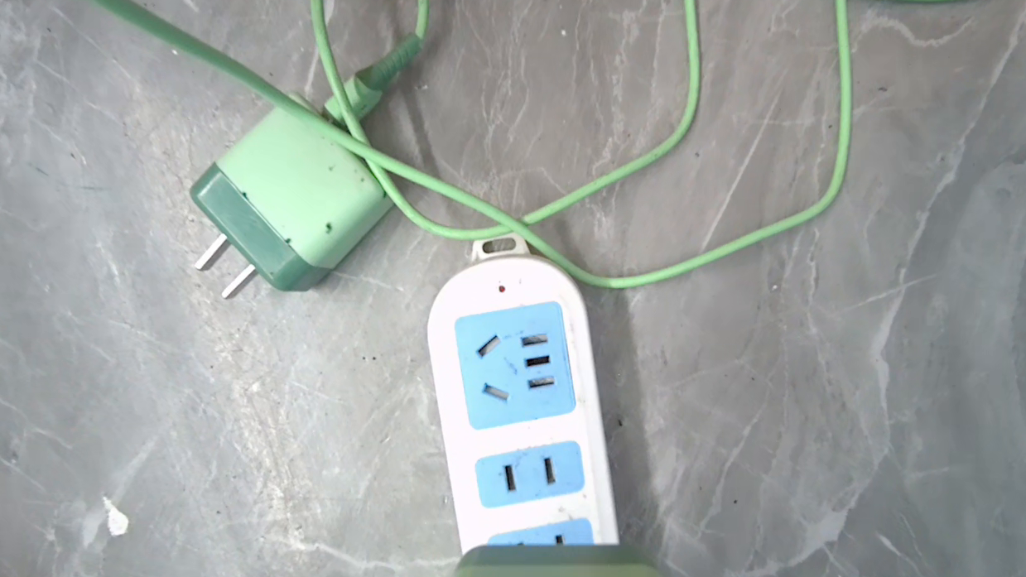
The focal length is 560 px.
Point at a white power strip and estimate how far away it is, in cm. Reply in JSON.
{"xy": [508, 319], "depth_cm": 17.5}
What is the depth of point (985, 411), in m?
0.218
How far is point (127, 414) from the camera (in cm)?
19.7
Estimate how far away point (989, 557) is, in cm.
22.2
